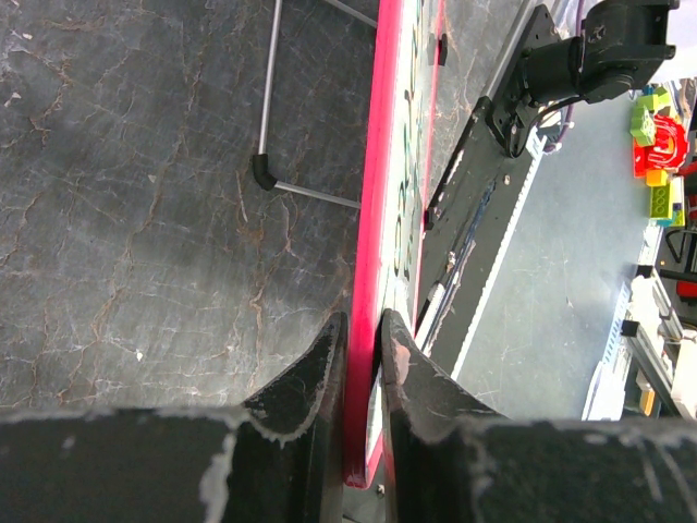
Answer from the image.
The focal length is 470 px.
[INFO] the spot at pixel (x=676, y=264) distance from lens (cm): 384.2
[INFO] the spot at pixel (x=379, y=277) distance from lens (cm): 11.9
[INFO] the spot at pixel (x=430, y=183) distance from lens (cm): 45.0
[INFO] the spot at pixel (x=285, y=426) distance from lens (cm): 6.9
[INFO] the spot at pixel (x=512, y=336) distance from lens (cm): 55.1
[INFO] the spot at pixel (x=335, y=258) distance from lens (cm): 37.7
